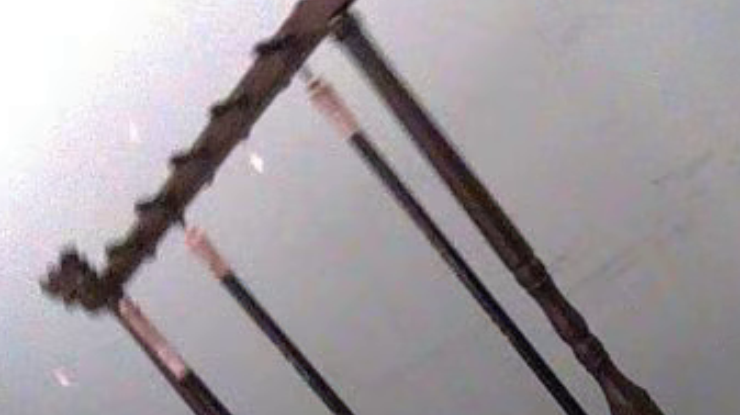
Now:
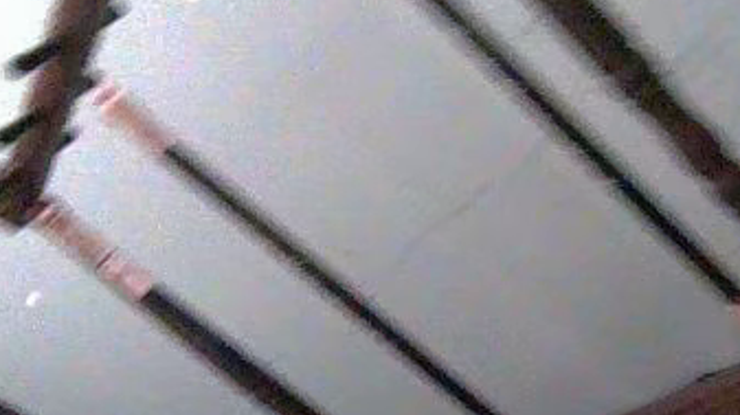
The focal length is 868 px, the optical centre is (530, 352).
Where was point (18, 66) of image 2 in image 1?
[137, 208]
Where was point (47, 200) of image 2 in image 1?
[122, 299]
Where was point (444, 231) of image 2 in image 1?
[418, 369]
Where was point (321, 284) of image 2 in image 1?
[313, 383]
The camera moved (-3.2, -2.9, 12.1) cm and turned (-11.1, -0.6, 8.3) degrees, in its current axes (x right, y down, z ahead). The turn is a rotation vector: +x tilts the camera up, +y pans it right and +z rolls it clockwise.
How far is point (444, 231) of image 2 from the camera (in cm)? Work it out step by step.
In image 1: (418, 369)
Lens distortion: small
With the camera's turn undone = (418, 369) rotated by (11.1, 0.6, -8.3) degrees = (417, 216)
Shift in x = 417 - 444 = -27 px
Pixels from centre = 417 - 530 = -113 px
Depth = (focal length * move right - pixels from centre * move ahead) / shift = (868 * (-3.2) - (-113) * 12.1) / (-27) = (-2777.6 - (-1367.3)) / (-27) = -1410.3 / (-27) = 52.2 cm
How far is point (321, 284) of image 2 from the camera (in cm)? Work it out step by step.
In image 1: (313, 383)
Lens distortion: small
With the camera's turn undone = (313, 383) rotated by (11.1, 0.6, -8.3) degrees = (315, 245)
Shift in y = 245 - 284 = -39 px
Pixels from centre = 245 - 352 = -107 px
Depth = (focal length * move down - pixels from centre * move ahead) / shift = (868 * (-2.9) - (-107) * 12.1) / (-39) = (-2517.2 - (-1294.7)) / (-39) = -1222.5 / (-39) = 31.3 cm
